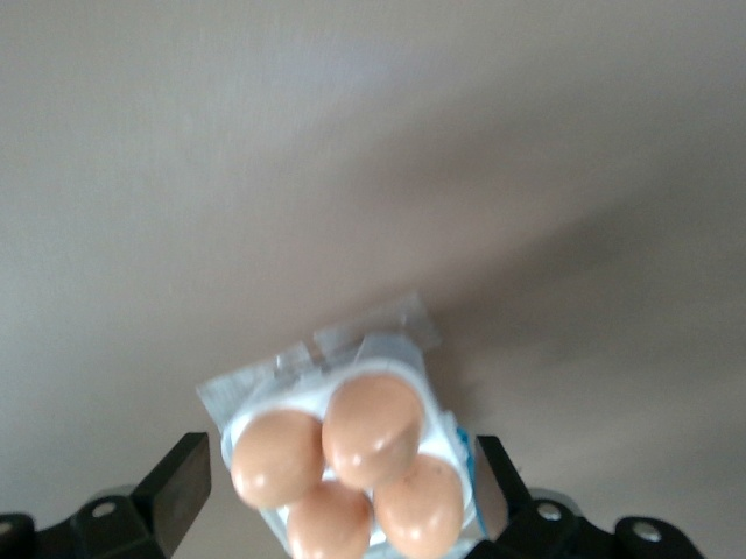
Q: Shift the hand to face the orange-brown egg @ (x=278, y=454): how much over and up or down?
A: left 2.9 cm, down 1.3 cm
Q: How deep is the orange-brown egg @ (x=278, y=454) relative to the fingertips, in the gripper's pointing direction?
A: roughly 1.8 cm
